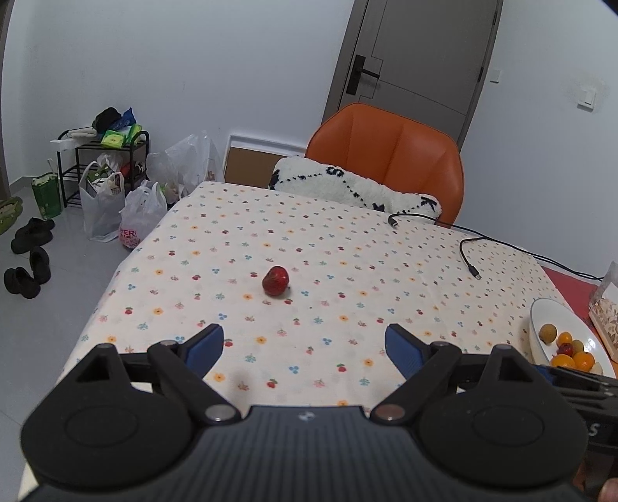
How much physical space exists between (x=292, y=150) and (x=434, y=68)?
0.97 meters

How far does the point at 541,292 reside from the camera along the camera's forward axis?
1.329 ft

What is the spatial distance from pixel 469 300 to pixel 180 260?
34.2 centimetres

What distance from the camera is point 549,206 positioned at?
0.88 m

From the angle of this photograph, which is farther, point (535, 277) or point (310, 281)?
point (535, 277)

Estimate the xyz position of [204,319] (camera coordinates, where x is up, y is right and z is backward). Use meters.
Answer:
(-0.054, -0.083, -0.217)

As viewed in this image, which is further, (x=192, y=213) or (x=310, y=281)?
(x=192, y=213)

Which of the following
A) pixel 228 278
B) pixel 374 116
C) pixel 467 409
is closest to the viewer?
pixel 467 409

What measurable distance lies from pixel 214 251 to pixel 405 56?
1584 millimetres

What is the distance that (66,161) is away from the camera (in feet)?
4.38

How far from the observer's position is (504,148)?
1173 millimetres

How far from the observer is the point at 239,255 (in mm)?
297

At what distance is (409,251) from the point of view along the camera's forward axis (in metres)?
0.39

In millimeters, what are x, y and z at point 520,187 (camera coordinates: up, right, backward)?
(301, 983, -1061)

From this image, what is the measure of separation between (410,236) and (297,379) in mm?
317

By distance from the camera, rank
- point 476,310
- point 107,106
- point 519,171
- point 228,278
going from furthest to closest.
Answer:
point 107,106
point 519,171
point 476,310
point 228,278

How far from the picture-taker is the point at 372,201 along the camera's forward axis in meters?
0.75

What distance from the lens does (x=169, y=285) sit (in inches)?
9.27

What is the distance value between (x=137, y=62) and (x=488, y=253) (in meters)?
1.85

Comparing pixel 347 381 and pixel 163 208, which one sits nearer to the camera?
pixel 347 381

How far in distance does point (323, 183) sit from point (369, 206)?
0.448 ft

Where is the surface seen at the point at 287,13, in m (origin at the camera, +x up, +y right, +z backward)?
(1.245, -0.108, -1.139)

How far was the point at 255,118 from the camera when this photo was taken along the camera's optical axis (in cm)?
146.8
